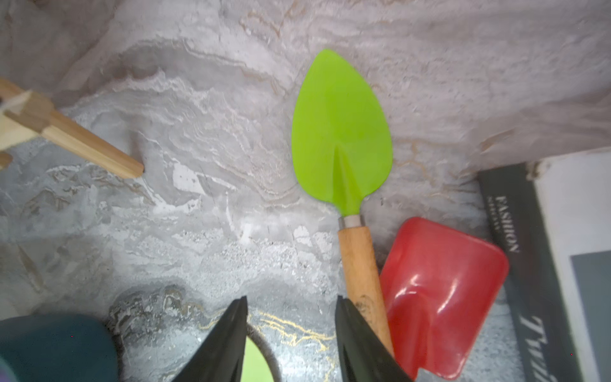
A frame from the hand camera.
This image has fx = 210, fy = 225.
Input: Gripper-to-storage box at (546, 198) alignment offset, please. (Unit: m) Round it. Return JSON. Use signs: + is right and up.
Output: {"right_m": 0.13, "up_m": 0.04}
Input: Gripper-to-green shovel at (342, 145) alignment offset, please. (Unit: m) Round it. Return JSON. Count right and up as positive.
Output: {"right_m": 0.04, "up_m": 0.04}
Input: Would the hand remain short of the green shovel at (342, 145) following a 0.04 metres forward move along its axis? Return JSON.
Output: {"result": true}
